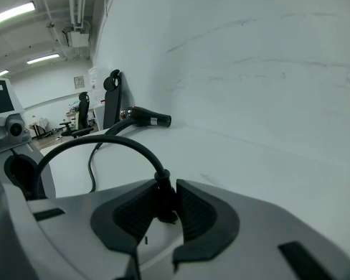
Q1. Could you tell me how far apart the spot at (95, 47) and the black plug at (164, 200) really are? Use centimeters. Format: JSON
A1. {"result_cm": 327.0}

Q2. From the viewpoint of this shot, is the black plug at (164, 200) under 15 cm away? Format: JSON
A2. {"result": true}

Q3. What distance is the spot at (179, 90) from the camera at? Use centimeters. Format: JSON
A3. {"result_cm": 39.6}

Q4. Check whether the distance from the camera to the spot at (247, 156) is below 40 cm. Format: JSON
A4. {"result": true}

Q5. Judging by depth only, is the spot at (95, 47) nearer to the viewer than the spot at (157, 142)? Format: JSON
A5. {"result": false}

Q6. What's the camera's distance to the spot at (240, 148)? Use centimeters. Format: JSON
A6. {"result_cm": 24.5}

